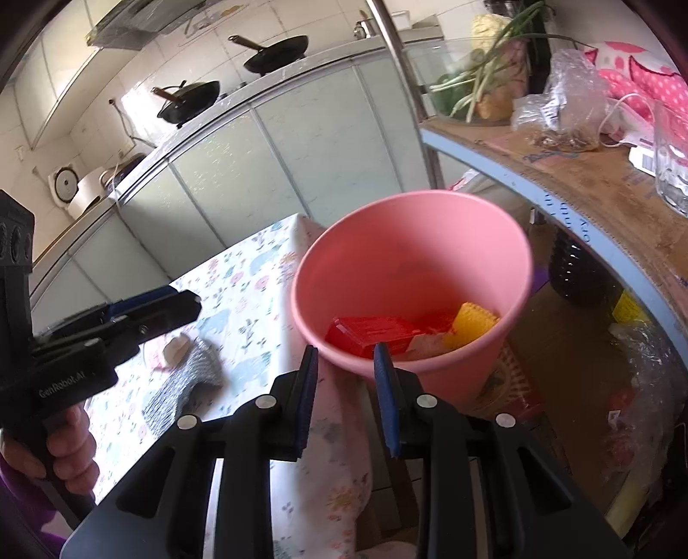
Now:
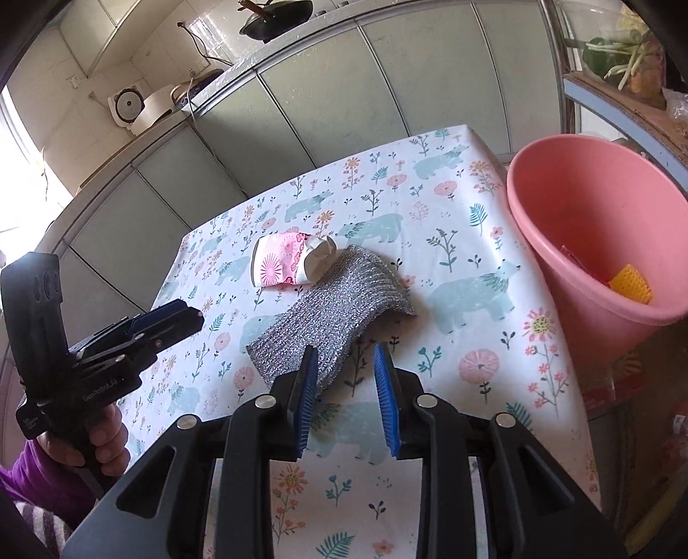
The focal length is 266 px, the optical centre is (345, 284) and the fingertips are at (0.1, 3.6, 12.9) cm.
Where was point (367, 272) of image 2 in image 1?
[196, 357]
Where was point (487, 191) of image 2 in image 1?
[282, 282]
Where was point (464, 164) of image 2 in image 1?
[278, 257]
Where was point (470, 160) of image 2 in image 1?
[283, 253]
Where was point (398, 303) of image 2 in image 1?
[206, 378]
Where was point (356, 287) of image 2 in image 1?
[188, 369]
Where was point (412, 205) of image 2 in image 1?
[238, 300]
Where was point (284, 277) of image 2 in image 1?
[157, 362]
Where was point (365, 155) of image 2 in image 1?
[222, 256]
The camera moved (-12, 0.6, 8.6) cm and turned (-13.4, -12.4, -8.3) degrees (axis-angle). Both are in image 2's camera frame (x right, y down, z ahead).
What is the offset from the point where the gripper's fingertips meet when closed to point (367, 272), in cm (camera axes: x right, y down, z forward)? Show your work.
Match in image 1: (196, 357)
Lens distortion: too large to triangulate
Depth by eye ≈ 18.8 cm
Right of the camera = (x - centre x) * depth / focal length = (367 - 345) * 18.8 / 266 = 1.6 cm
Down from the camera = (y - centre y) * depth / focal length = (272 - 284) * 18.8 / 266 = -0.8 cm
From the fingertips = (right, down, depth) - fingertips = (1.6, -0.8, 18.8) - (0.1, 3.6, 12.9) = (1.5, -4.4, 5.9) cm
Would the fingertips close on that exact spot? no
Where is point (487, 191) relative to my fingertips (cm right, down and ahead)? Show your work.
Match in image 1: (282, 282)
Lens distortion: too large to triangulate
Depth by eye ≈ 18.9 cm
Right of the camera ≈ 11.9 cm
Down from the camera ≈ -7.8 cm
From the fingertips = (right, down, depth) - fingertips = (11.9, -7.8, 18.9) - (0.1, 3.6, 12.9) = (11.8, -11.4, 6.0) cm
Would the fingertips close on that exact spot? no
